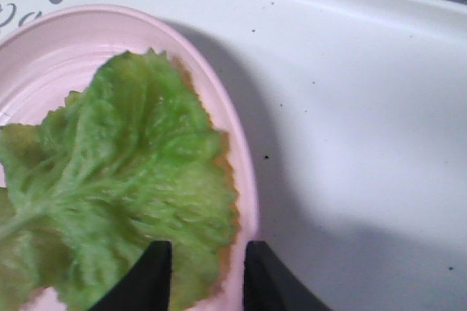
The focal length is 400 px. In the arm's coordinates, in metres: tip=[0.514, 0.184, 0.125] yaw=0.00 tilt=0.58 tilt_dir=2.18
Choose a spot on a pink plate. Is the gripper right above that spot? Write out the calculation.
Pink plate: at (51, 58)
Going straight down, the gripper lands at: (241, 258)
Error right in the image ~ -0.116 m
Error up in the image ~ 0.100 m
Image right, in the arm's axes = (cos(yaw), sin(yaw)) = (cos(0.00), sin(0.00)) = (1.000, 0.000)
Image up, in the arm's axes = (-sin(yaw), cos(yaw)) = (0.000, 1.000)
Move = error right * image right + error up * image up = -0.116 * (1.000, 0.000) + 0.100 * (0.000, 1.000) = (-0.116, 0.100) m
Goal = tip + move = (0.514, 0.184) + (-0.116, 0.100) = (0.398, 0.284) m
Length of the move = sqrt((-0.116)**2 + 0.100**2) = 0.153 m
Lined up (within 0.02 m)? 0.153 >= 0.02, so no
